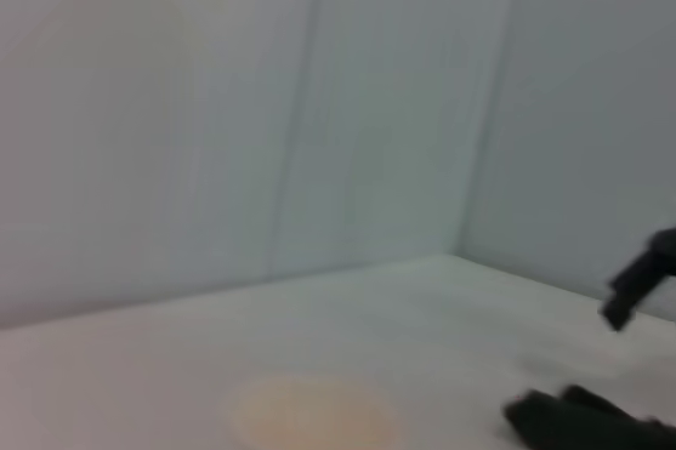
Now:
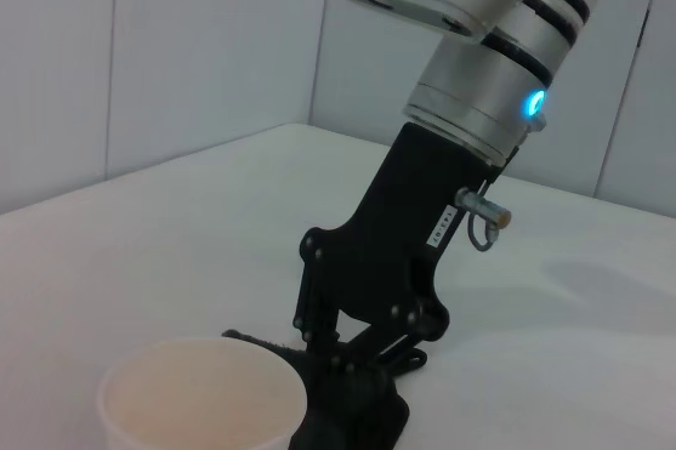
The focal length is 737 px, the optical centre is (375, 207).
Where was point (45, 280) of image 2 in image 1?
[203, 353]
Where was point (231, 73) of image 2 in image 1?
[388, 199]
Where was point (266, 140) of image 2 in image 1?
[415, 265]
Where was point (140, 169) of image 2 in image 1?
[297, 277]
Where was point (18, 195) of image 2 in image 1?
[193, 286]
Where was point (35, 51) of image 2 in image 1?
[223, 163]
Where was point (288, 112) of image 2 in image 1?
[439, 242]
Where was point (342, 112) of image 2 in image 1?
[492, 246]
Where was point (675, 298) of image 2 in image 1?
out of view
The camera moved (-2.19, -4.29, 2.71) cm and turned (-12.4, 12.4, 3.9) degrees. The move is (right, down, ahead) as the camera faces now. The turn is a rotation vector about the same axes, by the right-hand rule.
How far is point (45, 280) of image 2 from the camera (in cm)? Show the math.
In image 1: (203, 353)
Lens distortion: small
Without the rotation = (203, 353) rotated by (12.4, -12.4, -3.9) degrees = (34, 214)
Shift in y = 214 - 280 = -66 px
Pixels from centre = 214 - 207 = 7 px
Depth = (focal length * move down - pixels from centre * move ahead) / shift = (737 * (-4.29) - 7 * 2.71) / (-66) = (-3161.73 - 18.97) / (-66) = -3180.7 / (-66) = 48.2 cm
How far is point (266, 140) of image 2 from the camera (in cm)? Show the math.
In image 1: (415, 265)
Lens distortion: small
Without the rotation = (415, 265) rotated by (12.4, -12.4, -3.9) degrees = (252, 107)
Shift in y = 107 - 140 = -33 px
Pixels from centre = 107 - 207 = -100 px
Depth = (focal length * move down - pixels from centre * move ahead) / shift = (737 * (-4.29) - (-100) * 2.71) / (-33) = (-3161.73 - (-271)) / (-33) = -2890.73 / (-33) = 87.6 cm
